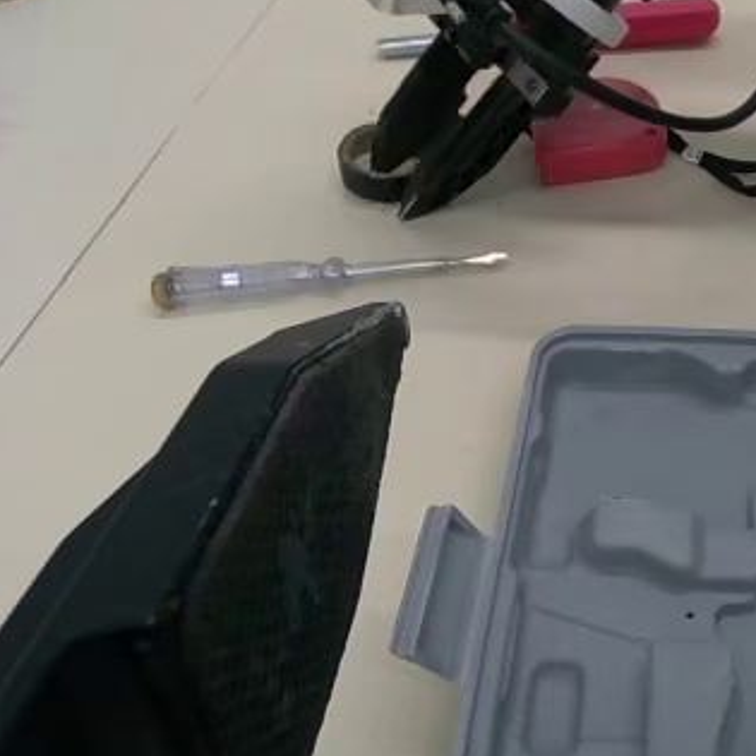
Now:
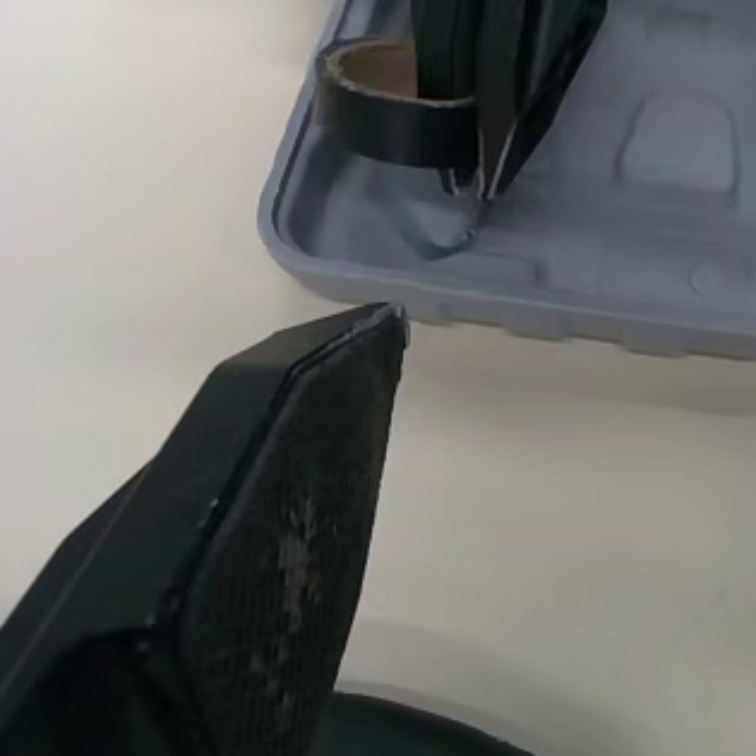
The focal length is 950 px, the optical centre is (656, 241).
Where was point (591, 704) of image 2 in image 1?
out of view
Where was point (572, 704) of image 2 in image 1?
out of view
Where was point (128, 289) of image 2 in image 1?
out of view
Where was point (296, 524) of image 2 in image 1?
on the gripper
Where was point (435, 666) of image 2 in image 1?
out of view
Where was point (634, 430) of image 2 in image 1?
out of view
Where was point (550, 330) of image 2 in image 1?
out of view
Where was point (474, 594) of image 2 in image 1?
out of view
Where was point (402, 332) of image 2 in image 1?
on the gripper
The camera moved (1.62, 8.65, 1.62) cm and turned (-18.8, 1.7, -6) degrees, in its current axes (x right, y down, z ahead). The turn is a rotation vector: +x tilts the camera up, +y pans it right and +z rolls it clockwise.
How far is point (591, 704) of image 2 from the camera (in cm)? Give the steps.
Match in image 1: out of view, so can't triangulate
Depth ~ 17.2 cm
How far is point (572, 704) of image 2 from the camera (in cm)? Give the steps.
Match in image 1: out of view, so can't triangulate
Depth ~ 17.1 cm
